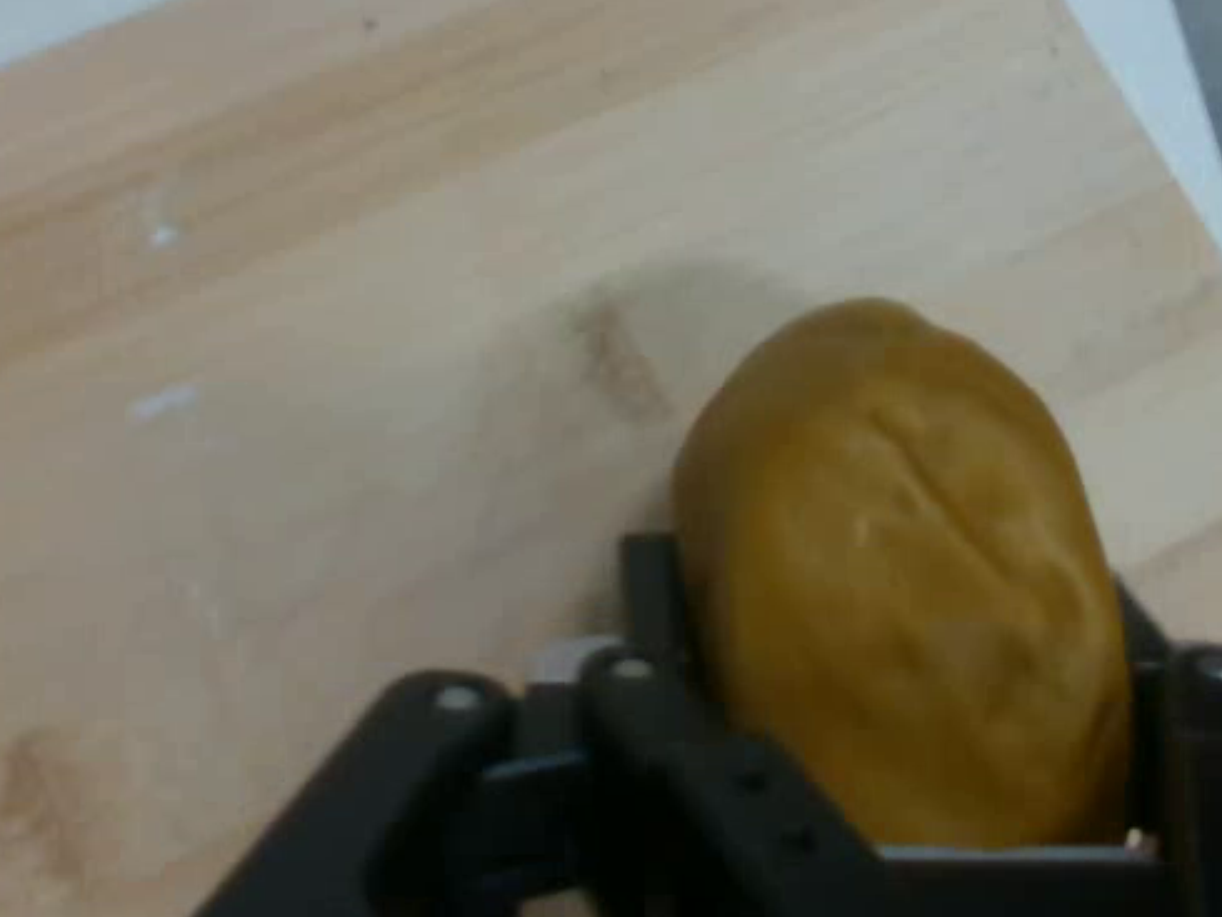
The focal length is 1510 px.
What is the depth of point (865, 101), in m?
0.239
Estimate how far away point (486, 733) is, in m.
0.128
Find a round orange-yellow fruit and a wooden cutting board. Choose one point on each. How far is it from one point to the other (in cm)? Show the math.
Round orange-yellow fruit: at (900, 590), depth ≈ 14.2 cm
Wooden cutting board: at (268, 336), depth ≈ 22.1 cm
Difference across the image ≈ 8.1 cm
Depth difference = 22.1 - 14.2 = 7.9 cm
Total distance = sqrt(difference across the image^2 + depth difference^2) = sqrt(8.1^2 + 7.9^2) = 11.3 cm
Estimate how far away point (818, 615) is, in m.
0.143
